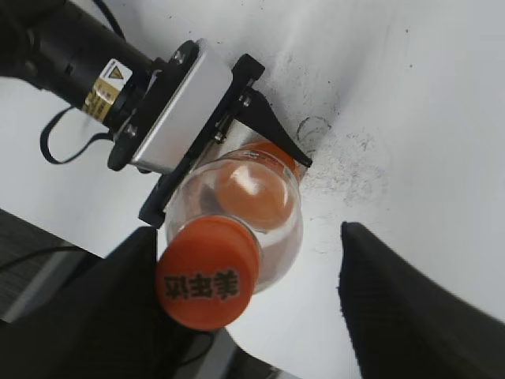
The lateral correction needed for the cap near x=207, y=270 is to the left.
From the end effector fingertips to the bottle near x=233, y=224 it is 0.5 in.
